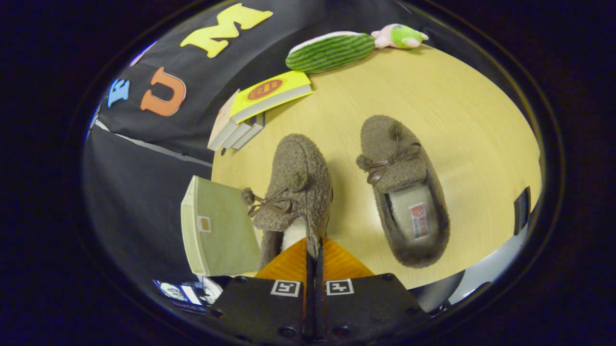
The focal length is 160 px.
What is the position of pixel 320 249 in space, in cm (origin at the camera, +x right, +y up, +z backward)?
(0.5, -6.6, -11.7)

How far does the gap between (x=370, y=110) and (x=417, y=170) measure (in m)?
0.210

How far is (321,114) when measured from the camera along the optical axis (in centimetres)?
36.3

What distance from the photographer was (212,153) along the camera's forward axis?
97.1cm

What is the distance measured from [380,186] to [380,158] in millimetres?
40

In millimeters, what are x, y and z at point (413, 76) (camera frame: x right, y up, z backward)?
(237, 280, -236)

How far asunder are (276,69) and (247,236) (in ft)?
2.529

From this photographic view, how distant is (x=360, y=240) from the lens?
235 mm

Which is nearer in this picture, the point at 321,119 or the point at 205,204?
the point at 205,204

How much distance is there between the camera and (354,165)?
0.278 metres

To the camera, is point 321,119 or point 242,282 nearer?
point 242,282

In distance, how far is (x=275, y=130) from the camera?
0.455m

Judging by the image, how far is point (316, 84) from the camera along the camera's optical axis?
0.415 meters

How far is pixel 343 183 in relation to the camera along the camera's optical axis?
0.282m

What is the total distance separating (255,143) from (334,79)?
1.170 ft

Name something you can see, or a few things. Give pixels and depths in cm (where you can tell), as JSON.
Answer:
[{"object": "green storage box", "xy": [219, 230], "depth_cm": 28.8}, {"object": "desk", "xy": [471, 134]}]

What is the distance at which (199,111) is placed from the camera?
24.56 inches

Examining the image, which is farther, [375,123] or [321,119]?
[321,119]
